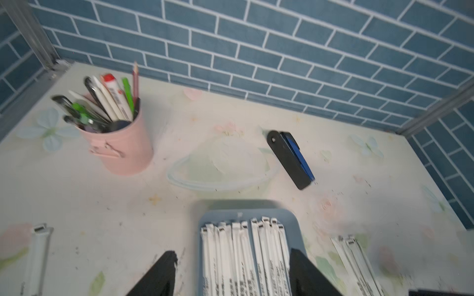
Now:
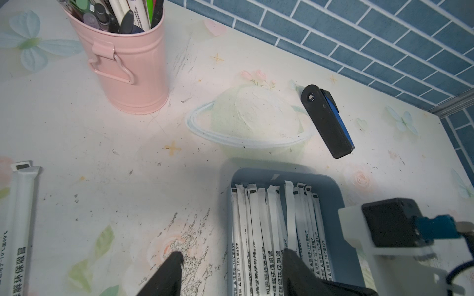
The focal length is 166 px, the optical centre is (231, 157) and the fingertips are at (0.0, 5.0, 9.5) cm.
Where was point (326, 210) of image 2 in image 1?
[290, 239]
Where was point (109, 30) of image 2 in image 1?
[102, 132]
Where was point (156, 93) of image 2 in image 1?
[140, 159]
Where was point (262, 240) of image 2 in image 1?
[229, 273]
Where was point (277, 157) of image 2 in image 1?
[245, 195]
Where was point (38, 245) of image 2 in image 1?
[46, 292]
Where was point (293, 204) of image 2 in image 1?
[259, 237]
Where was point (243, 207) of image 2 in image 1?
[212, 244]
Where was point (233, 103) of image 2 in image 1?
[206, 154]
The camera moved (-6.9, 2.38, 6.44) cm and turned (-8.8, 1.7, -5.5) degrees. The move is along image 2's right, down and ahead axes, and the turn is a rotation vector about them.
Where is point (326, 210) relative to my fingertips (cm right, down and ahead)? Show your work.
Match in image 1: (290, 239)
Lens distortion: small
With the camera's turn undone = (290, 239) rotated by (8.8, -1.7, 5.5) degrees = (275, 213)
Parallax in x = 275 - 326 = -51 px
Pixels from centre = 275 - 231 = 44 px
Depth = (focal length * move right - pixels from centre * move ahead) / parallax = (166 * (-6.9) - 44 * 6.44) / (-51) = (-1145.4 - 283.36) / (-51) = -1428.76 / (-51) = 28.0 cm
Right of the camera ≈ 16.0 cm
Down from the camera ≈ 8.2 cm
From the fingertips = (right, down, depth) - fingertips = (16.0, 8.2, 28.0) - (0.0, 5.0, 9.5) = (16.0, 3.2, 18.5) cm
Between the fingers? no
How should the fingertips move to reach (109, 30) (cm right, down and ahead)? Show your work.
Match in image 1: (102, 132)
Lens distortion: small, but non-square pixels can throw off triangulation
Depth ≈ 15.3 cm
Right of the camera ≈ -11.2 cm
Down from the camera ≈ -11.0 cm
From the fingertips = (right, down, depth) - fingertips = (-11.2, -11.0, 15.3) - (0.0, 5.0, 9.5) = (-11.2, -16.0, 5.8) cm
Between the fingers? no
